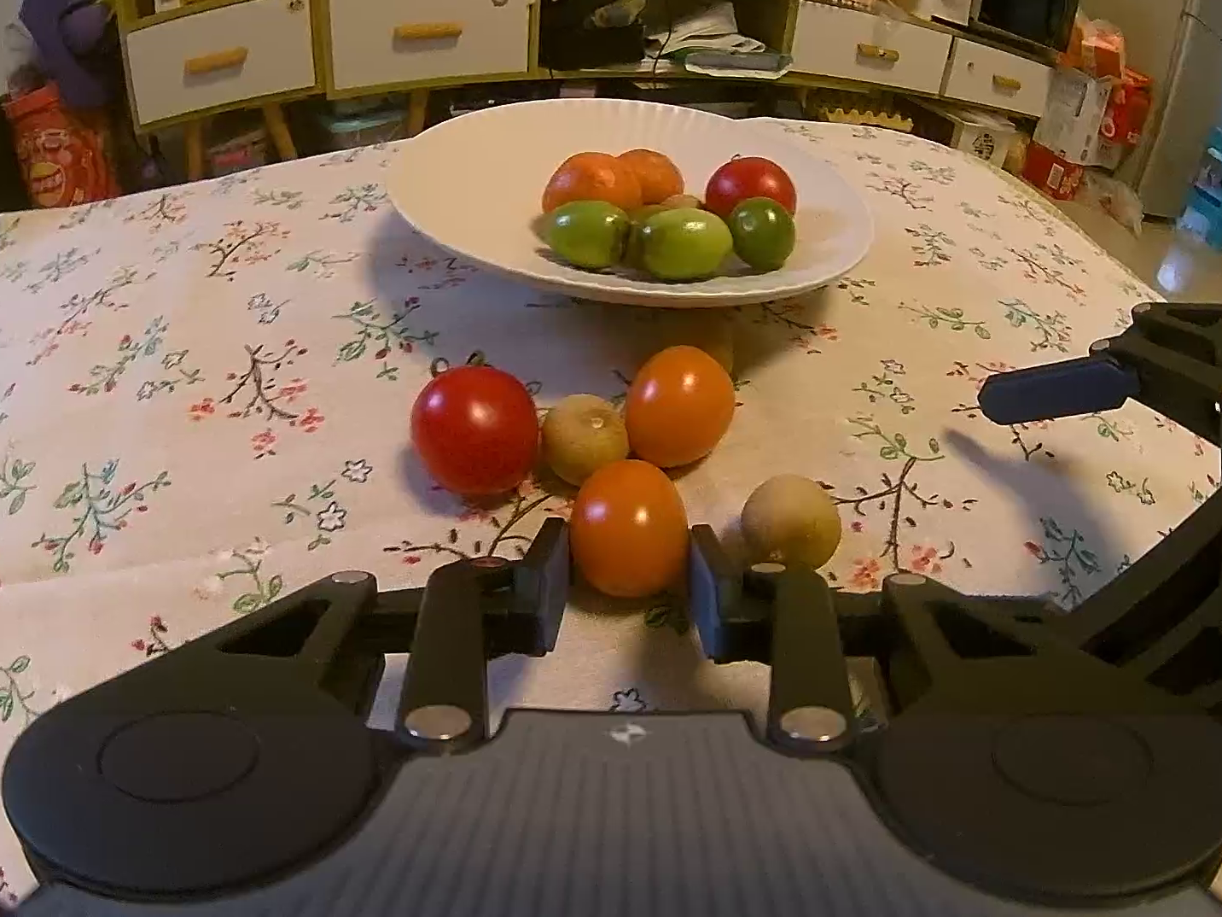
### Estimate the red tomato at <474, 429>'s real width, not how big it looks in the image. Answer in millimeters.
~36 mm

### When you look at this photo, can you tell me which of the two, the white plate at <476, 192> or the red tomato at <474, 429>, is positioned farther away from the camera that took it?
the white plate

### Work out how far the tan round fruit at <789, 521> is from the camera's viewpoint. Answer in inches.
~6.0 in

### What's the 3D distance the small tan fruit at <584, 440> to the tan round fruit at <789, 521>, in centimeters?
~5.9 cm

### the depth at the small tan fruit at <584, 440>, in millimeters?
~174 mm

